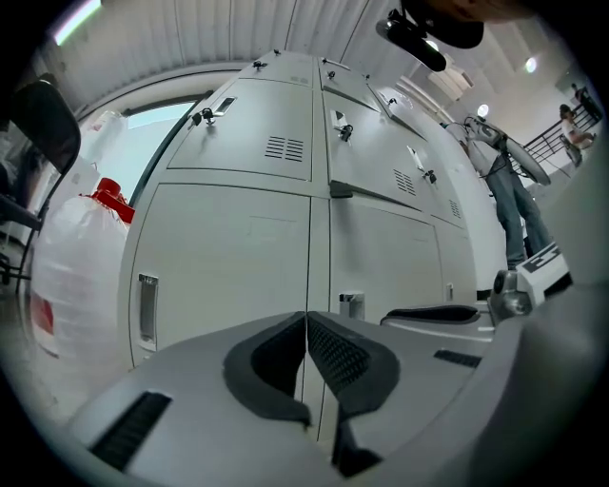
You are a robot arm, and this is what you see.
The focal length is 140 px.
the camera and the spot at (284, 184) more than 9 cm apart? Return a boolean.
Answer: true
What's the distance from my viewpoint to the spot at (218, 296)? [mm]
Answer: 155 mm
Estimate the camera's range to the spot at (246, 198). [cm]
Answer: 19.4 cm
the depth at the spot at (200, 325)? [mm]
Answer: 139 mm
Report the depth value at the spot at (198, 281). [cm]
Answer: 15.3 cm
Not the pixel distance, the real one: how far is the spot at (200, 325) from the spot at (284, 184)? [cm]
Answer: 23.0 cm
